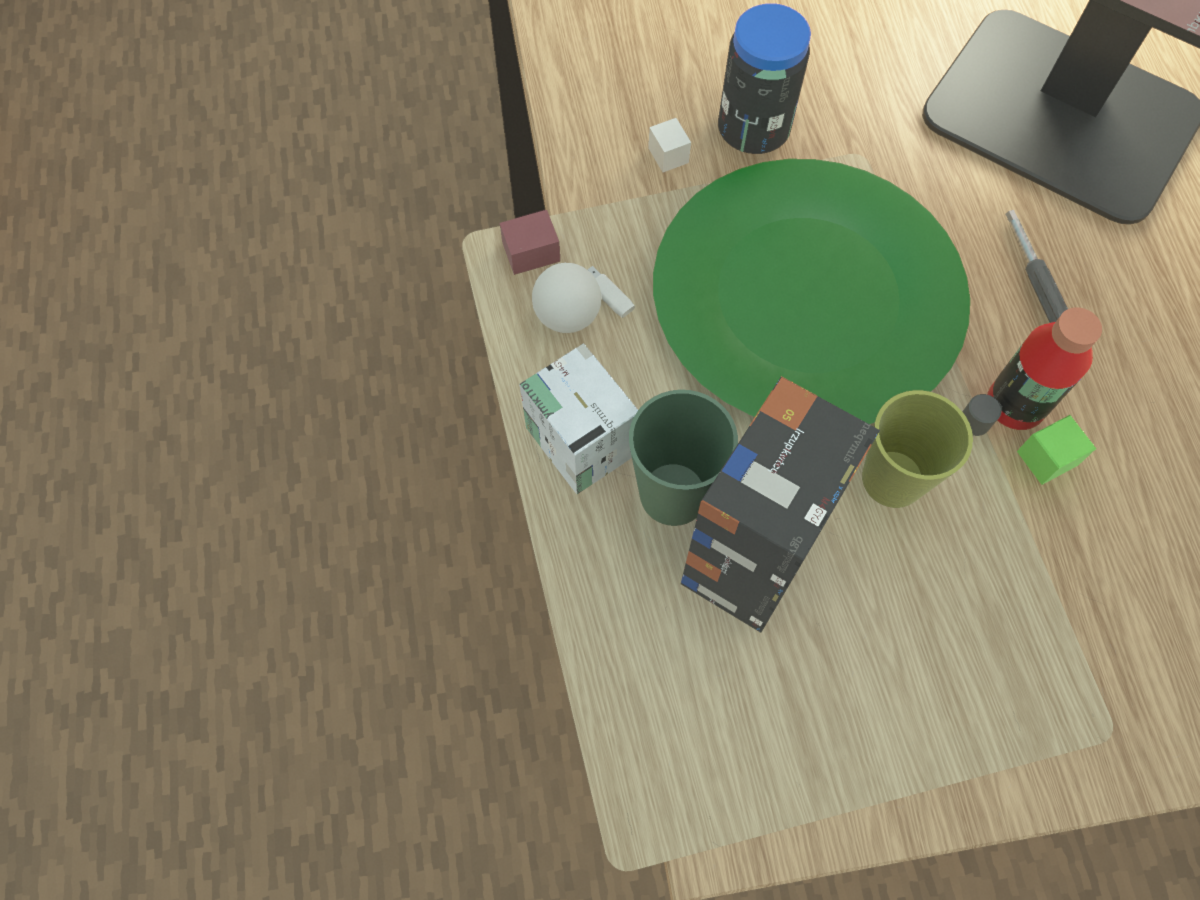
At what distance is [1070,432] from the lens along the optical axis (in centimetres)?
80.9

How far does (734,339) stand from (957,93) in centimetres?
33.6

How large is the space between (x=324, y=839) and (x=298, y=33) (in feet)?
4.953

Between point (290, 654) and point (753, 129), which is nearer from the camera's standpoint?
point (753, 129)

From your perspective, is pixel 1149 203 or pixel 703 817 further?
pixel 1149 203

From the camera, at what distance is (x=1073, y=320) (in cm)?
74.7

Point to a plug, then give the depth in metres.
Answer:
(612, 294), 0.889 metres

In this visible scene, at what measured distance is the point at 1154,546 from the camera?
81.0 centimetres

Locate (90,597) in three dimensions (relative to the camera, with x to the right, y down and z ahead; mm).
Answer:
(-787, 228, 1633)

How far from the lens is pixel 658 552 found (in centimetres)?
80.7

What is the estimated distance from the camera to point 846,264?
90.6cm

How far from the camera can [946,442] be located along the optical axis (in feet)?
2.574

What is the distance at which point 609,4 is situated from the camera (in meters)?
1.030

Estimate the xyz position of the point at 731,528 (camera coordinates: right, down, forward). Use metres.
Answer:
(0.080, 0.048, 0.642)

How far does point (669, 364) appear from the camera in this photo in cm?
87.2

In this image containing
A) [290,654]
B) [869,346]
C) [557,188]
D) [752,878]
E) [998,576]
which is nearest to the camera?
[752,878]

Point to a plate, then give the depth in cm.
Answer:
(810,287), 89.6 cm

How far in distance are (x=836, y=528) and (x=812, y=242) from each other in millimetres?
260

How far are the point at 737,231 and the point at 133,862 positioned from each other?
1227 millimetres
